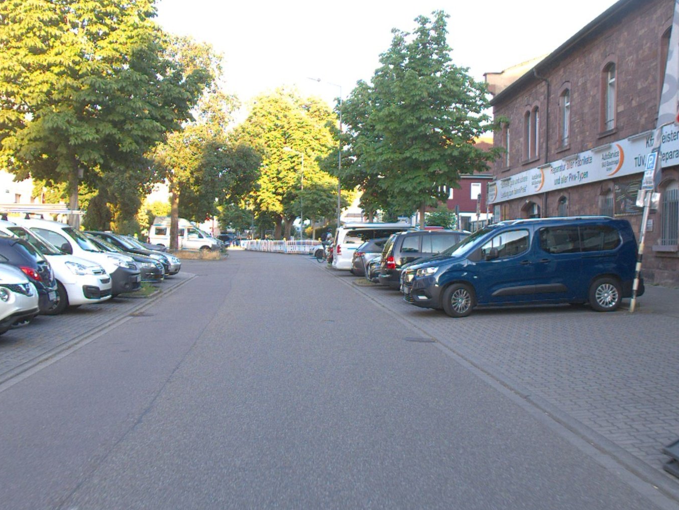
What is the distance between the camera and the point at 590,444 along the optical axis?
6.50m

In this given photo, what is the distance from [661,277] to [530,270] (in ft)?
24.4

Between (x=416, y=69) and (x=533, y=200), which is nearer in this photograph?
(x=416, y=69)

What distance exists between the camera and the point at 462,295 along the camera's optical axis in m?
16.0

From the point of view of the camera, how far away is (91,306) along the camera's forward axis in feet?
51.0

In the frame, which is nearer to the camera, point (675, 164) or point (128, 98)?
point (675, 164)

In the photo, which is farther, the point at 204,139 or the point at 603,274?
the point at 204,139

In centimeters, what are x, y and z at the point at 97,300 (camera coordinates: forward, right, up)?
(1548, -464, -83)

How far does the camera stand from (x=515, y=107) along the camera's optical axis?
122 feet

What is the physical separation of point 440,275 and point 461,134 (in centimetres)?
1056

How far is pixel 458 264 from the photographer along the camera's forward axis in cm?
1591

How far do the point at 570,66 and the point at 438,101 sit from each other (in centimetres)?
670

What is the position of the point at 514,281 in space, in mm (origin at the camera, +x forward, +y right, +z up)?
(15953, 3413, -497)

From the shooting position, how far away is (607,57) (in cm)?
2566

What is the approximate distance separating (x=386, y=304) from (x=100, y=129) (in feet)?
26.3

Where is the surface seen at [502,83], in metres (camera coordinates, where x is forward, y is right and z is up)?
(41.06, 8.25, 8.25)

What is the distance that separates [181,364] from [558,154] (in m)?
23.4

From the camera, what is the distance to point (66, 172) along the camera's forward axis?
19.7 metres

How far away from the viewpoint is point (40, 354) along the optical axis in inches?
428

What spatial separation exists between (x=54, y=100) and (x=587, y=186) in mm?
17083

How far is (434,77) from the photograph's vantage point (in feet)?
85.1

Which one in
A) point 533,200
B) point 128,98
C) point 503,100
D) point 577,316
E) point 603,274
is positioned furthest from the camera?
point 503,100

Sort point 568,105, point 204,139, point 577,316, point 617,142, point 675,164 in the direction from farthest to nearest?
point 204,139 > point 568,105 > point 617,142 > point 675,164 > point 577,316
